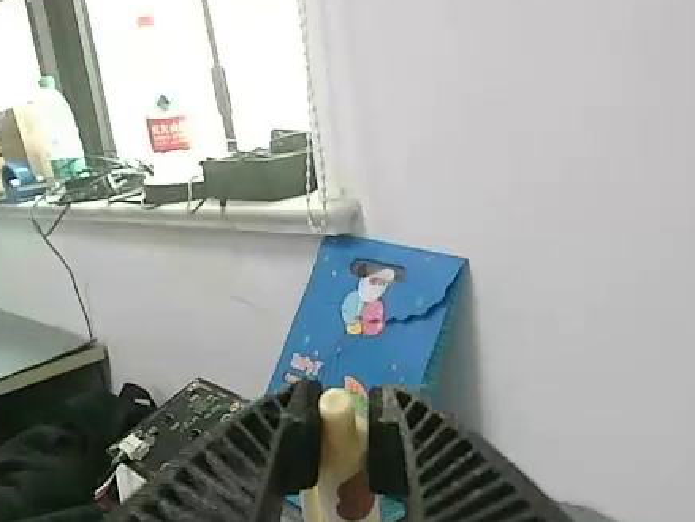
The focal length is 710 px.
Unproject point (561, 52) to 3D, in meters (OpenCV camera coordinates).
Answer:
(0.163, -0.159, 0.536)

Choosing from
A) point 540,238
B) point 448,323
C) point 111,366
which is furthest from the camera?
point 111,366

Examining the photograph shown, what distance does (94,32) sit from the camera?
4.889ft

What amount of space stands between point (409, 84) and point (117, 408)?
0.787 m

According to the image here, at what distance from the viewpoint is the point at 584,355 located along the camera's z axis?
0.576 metres

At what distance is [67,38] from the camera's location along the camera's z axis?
5.129ft

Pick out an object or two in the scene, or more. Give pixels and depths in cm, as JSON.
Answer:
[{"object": "cream pen", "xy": [347, 486], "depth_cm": 12.7}]

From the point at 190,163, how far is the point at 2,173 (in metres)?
0.761

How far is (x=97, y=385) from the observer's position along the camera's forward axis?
4.648 ft

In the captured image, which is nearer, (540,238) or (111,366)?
(540,238)

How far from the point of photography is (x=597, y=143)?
1.734ft

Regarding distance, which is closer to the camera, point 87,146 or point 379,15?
point 379,15

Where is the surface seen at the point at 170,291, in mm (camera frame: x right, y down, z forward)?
(-271, 47, 1119)

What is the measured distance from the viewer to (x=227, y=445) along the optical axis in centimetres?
10.6

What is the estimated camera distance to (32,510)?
40.04 inches

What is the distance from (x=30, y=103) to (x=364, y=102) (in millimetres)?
1074

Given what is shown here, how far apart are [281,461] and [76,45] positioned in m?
1.604

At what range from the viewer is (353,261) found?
2.430 feet
